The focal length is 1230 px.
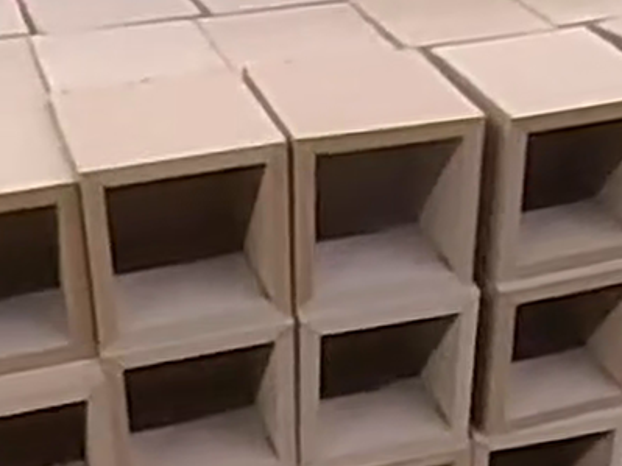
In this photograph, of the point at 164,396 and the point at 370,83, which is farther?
the point at 164,396

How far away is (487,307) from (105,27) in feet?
0.565

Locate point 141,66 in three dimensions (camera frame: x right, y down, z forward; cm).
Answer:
(-5.7, -5.6, 41.5)

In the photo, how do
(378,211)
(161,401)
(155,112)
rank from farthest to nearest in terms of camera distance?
1. (161,401)
2. (378,211)
3. (155,112)

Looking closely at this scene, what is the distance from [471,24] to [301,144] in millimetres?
119

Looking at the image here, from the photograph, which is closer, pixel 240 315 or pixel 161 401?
pixel 240 315

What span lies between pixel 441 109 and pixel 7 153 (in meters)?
0.131

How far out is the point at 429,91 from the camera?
0.388m

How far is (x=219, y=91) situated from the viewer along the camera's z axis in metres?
0.391

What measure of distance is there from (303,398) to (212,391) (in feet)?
0.358

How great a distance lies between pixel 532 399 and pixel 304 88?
153 mm

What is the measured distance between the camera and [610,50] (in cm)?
42.0

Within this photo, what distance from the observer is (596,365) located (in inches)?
17.76

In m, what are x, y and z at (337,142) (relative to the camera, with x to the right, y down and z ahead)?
(0.008, -0.027, 0.367)

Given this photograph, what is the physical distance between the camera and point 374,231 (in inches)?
16.65

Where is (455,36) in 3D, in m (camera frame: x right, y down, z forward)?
(0.051, -0.070, 0.438)

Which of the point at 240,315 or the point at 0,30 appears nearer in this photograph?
the point at 240,315

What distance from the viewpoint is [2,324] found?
39.3 cm

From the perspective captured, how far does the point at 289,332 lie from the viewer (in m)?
0.391

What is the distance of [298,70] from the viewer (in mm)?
406

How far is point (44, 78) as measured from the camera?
1.335ft

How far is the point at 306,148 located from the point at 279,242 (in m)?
0.032

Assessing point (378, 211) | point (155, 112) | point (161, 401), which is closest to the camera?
point (155, 112)
